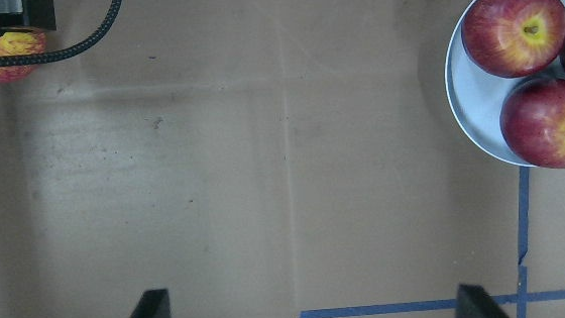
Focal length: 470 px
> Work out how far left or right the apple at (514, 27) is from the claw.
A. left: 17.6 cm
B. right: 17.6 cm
B
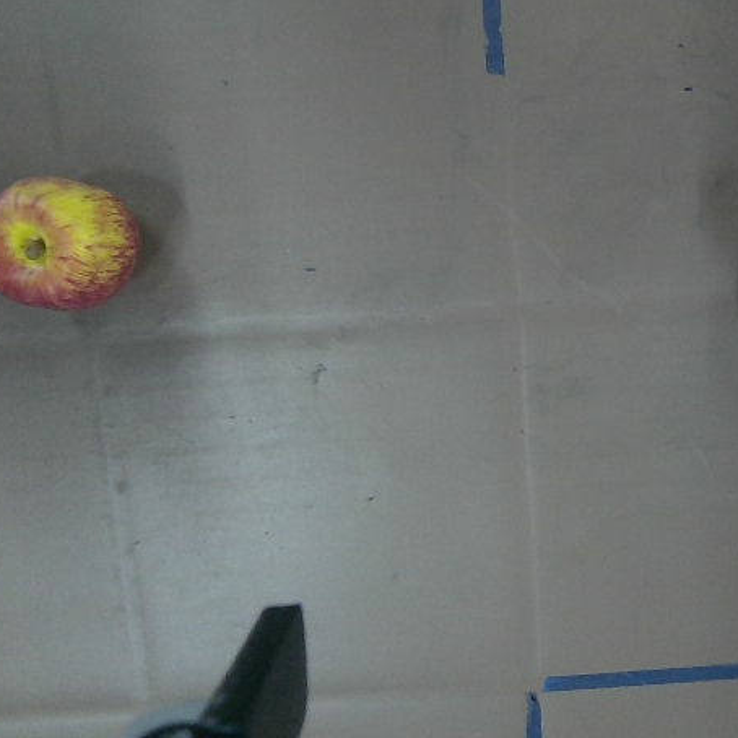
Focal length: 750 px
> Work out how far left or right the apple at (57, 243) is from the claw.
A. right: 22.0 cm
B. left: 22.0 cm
B
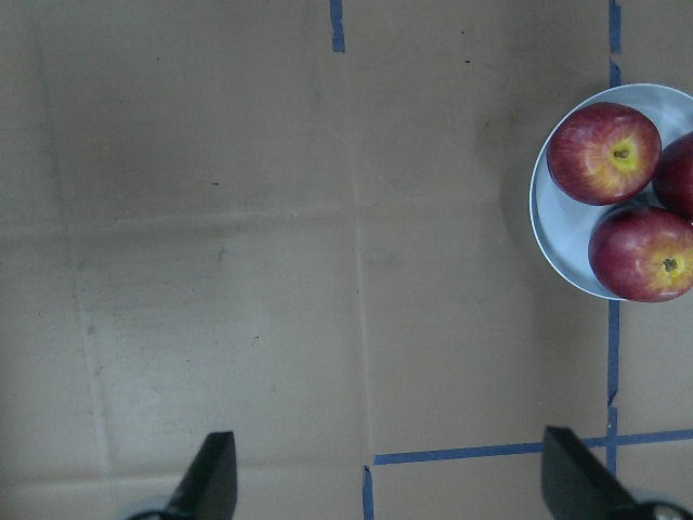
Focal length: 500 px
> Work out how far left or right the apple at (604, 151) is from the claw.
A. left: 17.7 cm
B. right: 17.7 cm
B
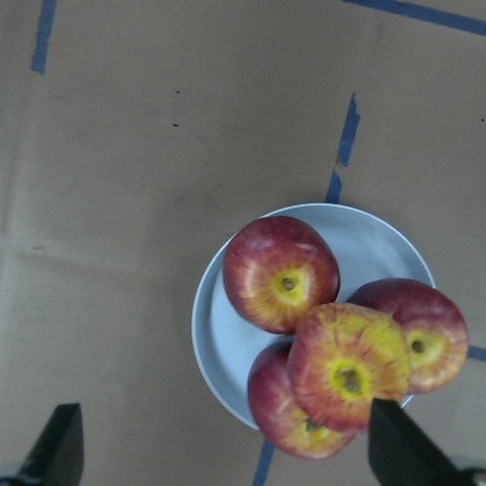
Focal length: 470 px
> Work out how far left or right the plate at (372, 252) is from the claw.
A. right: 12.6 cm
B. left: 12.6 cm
A
